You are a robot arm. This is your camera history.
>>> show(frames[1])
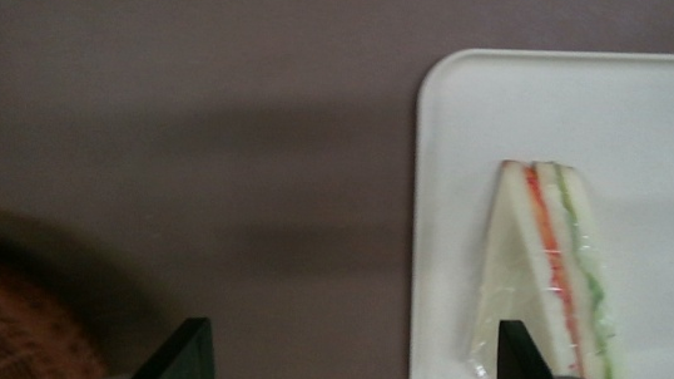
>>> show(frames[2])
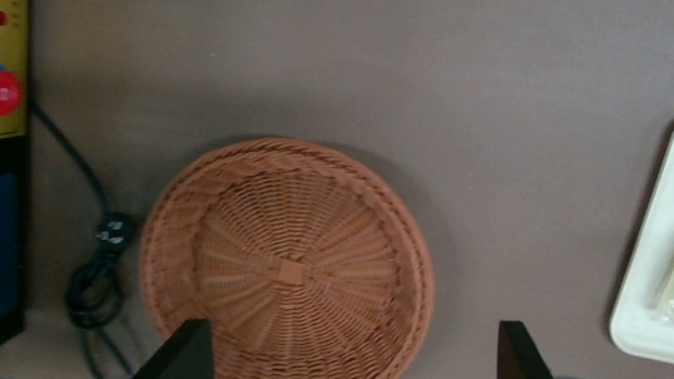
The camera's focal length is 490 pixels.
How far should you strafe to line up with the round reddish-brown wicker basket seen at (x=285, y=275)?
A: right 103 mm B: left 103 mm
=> B
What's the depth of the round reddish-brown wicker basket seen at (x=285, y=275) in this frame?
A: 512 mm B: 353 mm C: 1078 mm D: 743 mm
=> A
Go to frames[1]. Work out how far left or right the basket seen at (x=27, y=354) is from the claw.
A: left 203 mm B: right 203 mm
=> A
